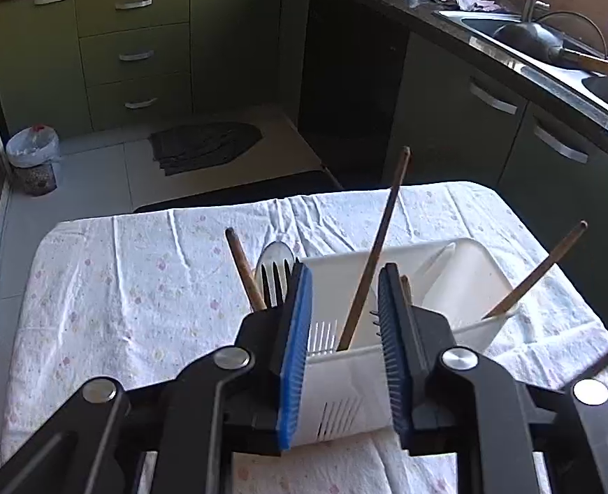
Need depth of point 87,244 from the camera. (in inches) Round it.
17 in

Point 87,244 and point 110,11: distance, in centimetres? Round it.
138 cm

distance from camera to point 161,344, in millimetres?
367 mm

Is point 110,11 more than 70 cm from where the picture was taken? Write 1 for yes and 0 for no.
1

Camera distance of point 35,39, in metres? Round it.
1.30 m

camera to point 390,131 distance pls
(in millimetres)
1180 mm

